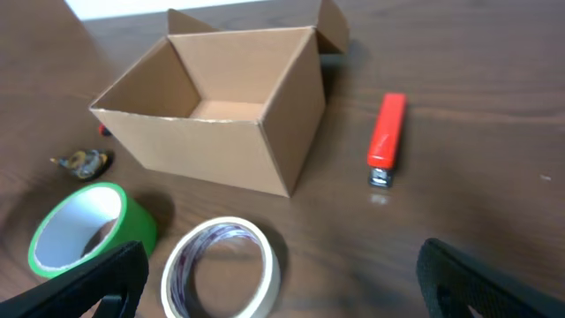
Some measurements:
### Would you say the box seen at (x=210, y=109) is less than 19 centimeters from the gripper's fingertips? Return a boolean.
false

### Still short of the green roll seen at (x=97, y=211) after the jaws advance 10 centimeters straight ahead? Return a boolean.
true

### Which way is the green roll seen at (x=97, y=211) from the gripper, left or right?
Horizontally, the green roll seen at (x=97, y=211) is offset from the gripper to the left.

